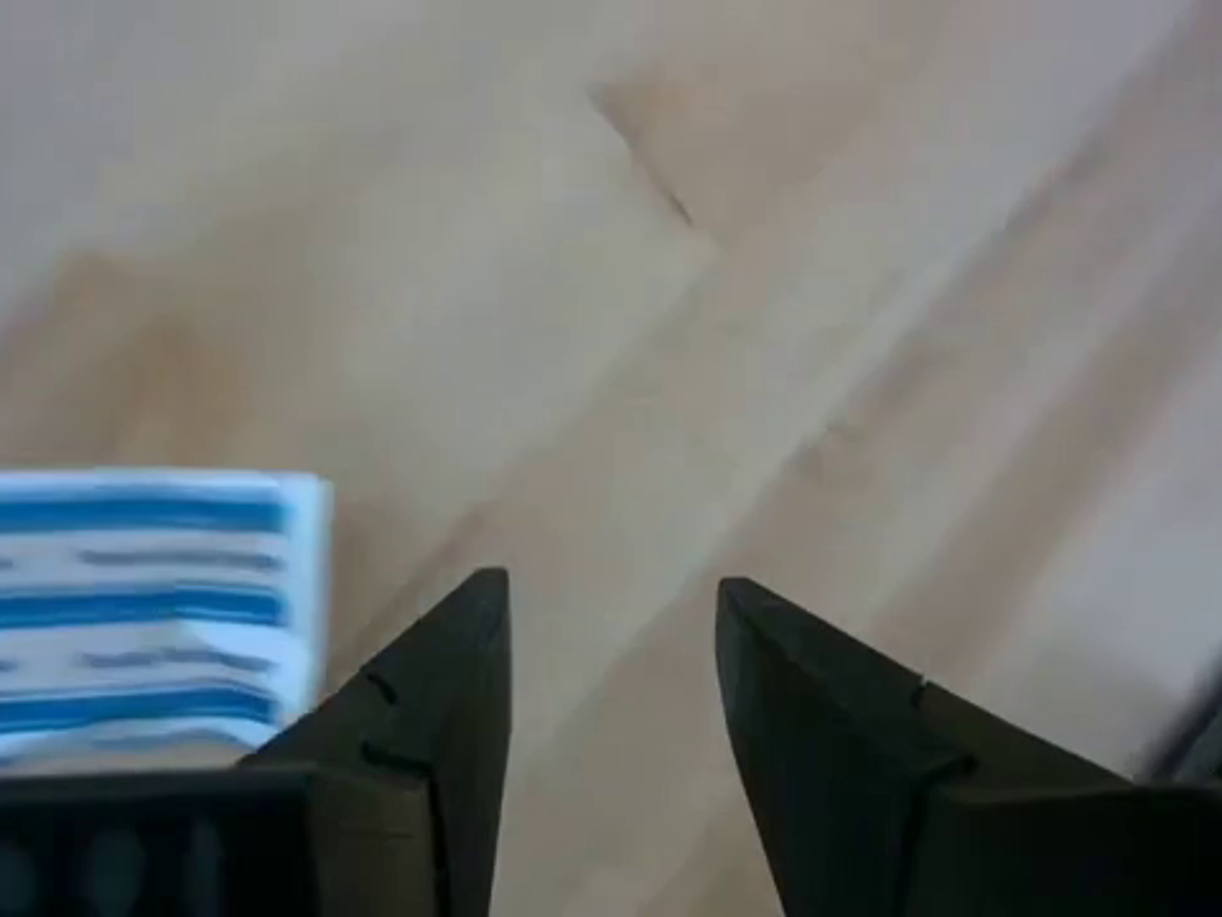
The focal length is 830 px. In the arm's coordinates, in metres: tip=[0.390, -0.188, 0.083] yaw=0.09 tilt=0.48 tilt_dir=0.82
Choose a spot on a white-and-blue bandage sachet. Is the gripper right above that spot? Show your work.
White-and-blue bandage sachet: pixel (70, 612)
Spot straight below the gripper: (483, 546)
Gap right in the picture ≈ -0.077 m
Gap up in the picture ≈ -0.009 m
Picture right, in the arm's axes = (cos(yaw), sin(yaw)) = (cos(0.09), sin(0.09)) = (0.996, 0.090)
Picture up, in the arm's axes = (-sin(yaw), cos(yaw)) = (-0.090, 0.996)
Move = gap right · picture right + gap up · picture up = -0.077 · (0.996, 0.090) + (-0.009) · (-0.090, 0.996) = (-0.076, -0.016) m
Target = tip + move = (0.390, -0.188) + (-0.076, -0.016) = (0.314, -0.204) m
Distance to move = √((-0.076)² + (-0.016)²) = 0.078 m
Lined up (within 0.02 m)? 0.078 ≥ 0.02, so no
